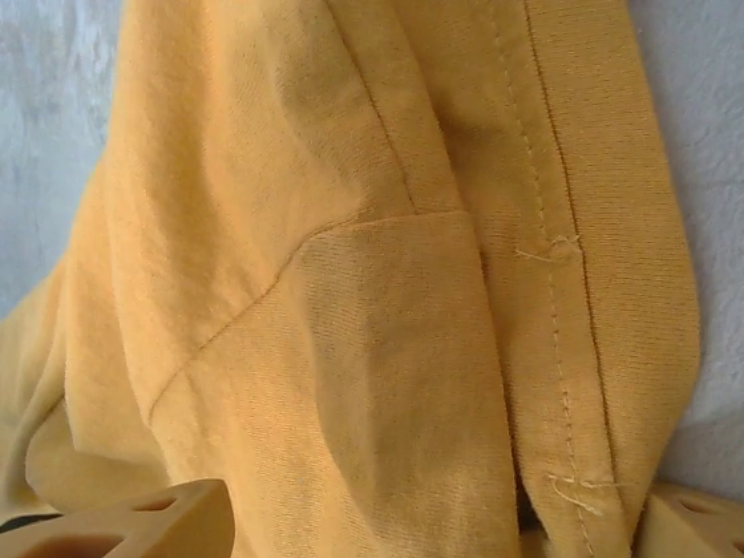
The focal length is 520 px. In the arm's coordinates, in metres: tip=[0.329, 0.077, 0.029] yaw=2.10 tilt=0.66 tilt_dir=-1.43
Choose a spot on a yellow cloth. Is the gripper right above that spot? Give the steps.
Yellow cloth: pixel (370, 284)
Going straight down, the gripper lands at: (425, 504)
Error right in the image: about -0.005 m
Error up in the image: about 0.041 m
Image right, in the arm's axes = (cos(yaw), sin(yaw)) = (cos(2.10), sin(2.10)) = (-0.505, 0.863)
Image up, in the arm's axes = (-sin(yaw), cos(yaw)) = (-0.863, -0.505)
Move = error right * image right + error up * image up = -0.005 * (-0.505, 0.863) + 0.041 * (-0.863, -0.505) = (-0.033, -0.025) m
Goal = tip + move = (0.329, 0.077) + (-0.033, -0.025) = (0.296, 0.052) m
Length of the move = sqrt((-0.033)^2 + (-0.025)^2) = 0.041 m
Lined up (within 0.02 m)? 0.041 >= 0.02, so no
